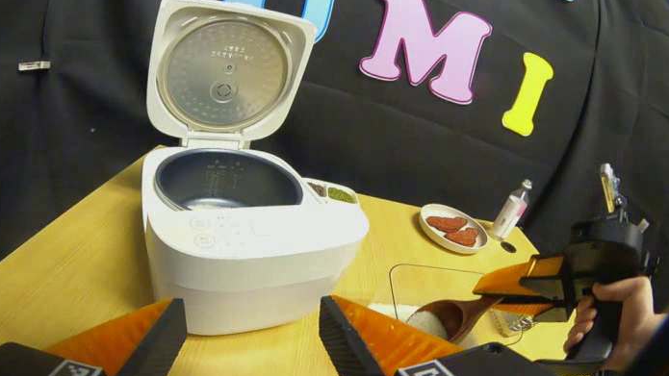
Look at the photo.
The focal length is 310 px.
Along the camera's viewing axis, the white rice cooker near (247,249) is 239 mm out.
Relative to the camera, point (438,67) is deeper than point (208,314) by 482 mm.
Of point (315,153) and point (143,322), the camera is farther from point (315,153).
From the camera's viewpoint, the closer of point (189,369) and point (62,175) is point (189,369).
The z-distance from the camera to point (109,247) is 368 mm.
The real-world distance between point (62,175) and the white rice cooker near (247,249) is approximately 880 mm.
